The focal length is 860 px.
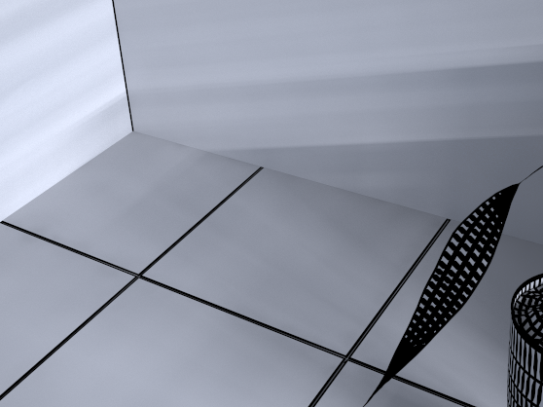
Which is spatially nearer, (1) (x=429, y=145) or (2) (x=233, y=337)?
(2) (x=233, y=337)

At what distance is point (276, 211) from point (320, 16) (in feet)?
1.87

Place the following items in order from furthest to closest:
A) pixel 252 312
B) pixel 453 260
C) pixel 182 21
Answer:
pixel 182 21, pixel 252 312, pixel 453 260

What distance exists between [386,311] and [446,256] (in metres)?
1.00

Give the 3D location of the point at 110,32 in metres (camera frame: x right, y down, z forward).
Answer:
(-0.51, -0.54, 2.67)

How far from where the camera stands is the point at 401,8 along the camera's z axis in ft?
6.93

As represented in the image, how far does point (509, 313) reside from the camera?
206cm

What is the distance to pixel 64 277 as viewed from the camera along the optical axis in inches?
89.2

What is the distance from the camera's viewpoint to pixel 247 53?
2457 millimetres

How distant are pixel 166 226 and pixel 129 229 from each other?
0.34ft

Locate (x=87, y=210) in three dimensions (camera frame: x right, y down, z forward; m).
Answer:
(-0.54, 0.02, 2.52)

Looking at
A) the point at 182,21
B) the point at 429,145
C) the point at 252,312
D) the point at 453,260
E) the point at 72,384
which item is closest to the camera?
the point at 453,260

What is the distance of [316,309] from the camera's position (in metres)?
2.11

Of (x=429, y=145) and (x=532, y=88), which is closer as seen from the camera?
(x=532, y=88)

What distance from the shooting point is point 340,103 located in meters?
2.37

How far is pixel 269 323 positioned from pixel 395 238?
457 mm

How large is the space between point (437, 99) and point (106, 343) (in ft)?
3.32

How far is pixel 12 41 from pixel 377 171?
1086 millimetres

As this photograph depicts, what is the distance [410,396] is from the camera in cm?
187

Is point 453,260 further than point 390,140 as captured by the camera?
No

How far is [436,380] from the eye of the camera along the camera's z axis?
190cm

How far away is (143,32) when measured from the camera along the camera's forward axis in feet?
8.67

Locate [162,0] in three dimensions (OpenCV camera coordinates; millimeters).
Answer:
(-327, -610, 2528)
